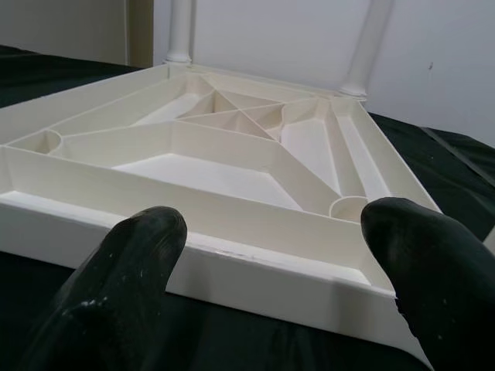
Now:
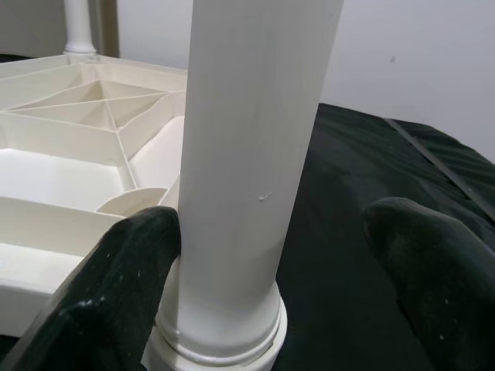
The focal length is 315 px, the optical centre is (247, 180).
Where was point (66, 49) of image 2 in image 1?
[168, 59]
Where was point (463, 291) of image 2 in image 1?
on the gripper
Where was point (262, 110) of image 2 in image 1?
out of view
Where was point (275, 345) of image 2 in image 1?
out of view
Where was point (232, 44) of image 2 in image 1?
out of view
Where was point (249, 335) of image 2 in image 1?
out of view
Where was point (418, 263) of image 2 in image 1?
on the gripper
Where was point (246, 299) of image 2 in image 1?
out of view
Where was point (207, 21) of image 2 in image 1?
out of view
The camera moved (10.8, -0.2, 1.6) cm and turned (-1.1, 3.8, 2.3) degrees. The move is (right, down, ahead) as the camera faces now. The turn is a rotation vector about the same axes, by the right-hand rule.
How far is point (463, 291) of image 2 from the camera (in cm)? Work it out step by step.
In image 1: it moves with the camera, so can't triangulate
Depth ~ 6.2 cm
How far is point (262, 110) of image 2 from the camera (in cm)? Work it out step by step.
In image 1: out of view, so can't triangulate
Depth ~ 7.4 cm
